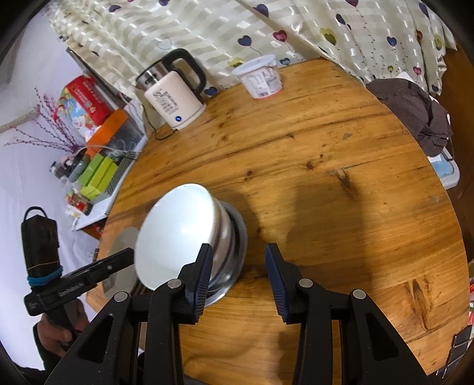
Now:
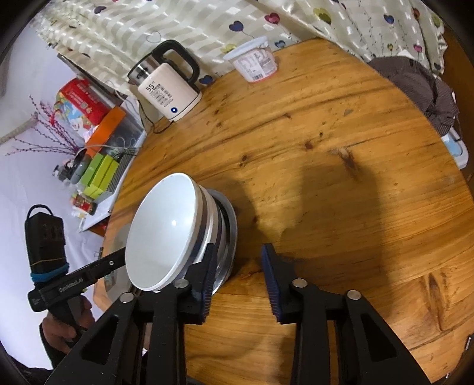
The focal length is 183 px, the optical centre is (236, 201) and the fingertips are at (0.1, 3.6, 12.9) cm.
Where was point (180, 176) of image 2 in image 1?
[195, 186]
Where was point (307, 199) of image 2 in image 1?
[307, 214]
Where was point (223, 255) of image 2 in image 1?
[235, 260]
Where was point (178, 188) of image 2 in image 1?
[192, 198]
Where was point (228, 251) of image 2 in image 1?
[237, 259]
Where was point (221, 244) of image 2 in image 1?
[234, 250]
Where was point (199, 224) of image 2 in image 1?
[218, 231]
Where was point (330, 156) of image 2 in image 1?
[329, 176]
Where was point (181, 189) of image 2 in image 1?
[196, 199]
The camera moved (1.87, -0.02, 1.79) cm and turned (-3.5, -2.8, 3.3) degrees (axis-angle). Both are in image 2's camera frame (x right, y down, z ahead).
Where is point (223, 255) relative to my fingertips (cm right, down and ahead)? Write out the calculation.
Same point in image 1: (235, 260)
Lens distortion: small
Corrected for the turn = (235, 260) rotated by (3.5, 2.8, -3.3) degrees = (247, 248)
Parallax in x = 247 - 223 = 24 px
Pixels from centre = 247 - 236 = 11 px
Depth = (focal length × move right - pixels from centre × move ahead) / parallax = (183 × 1.87 - 11 × 1.79) / 24 = (342.21 - 19.69) / 24 = 322.52 / 24 = 13.4 cm
Right of the camera ≈ -1.0 cm
Down from the camera ≈ 4.1 cm
Offset = (right, down, depth) - fingertips = (-1.0, 4.1, 13.4) - (0.1, 3.6, 12.9) = (-1.1, 0.5, 0.5) cm
Is that point where the fingertips would close? yes
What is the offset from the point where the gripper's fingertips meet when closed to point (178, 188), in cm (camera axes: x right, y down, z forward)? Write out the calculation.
Same point in image 1: (192, 198)
Lens distortion: small
Corrected for the turn = (192, 198) rotated by (3.5, 2.8, -3.3) degrees = (201, 189)
Parallax in x = 201 - 178 = 23 px
Pixels from centre = 201 - 236 = -35 px
Depth = (focal length × move right - pixels from centre × move ahead) / parallax = (183 × 1.87 - (-35) × 1.79) / 23 = (342.21 - (-62.65)) / 23 = 404.86 / 23 = 17.6 cm
Right of the camera ≈ -5.8 cm
Down from the camera ≈ -1.3 cm
Offset = (right, down, depth) - fingertips = (-5.8, -1.3, 17.6) - (0.1, 3.6, 12.9) = (-5.9, -4.9, 4.7) cm
Is that point where the fingertips would close? no
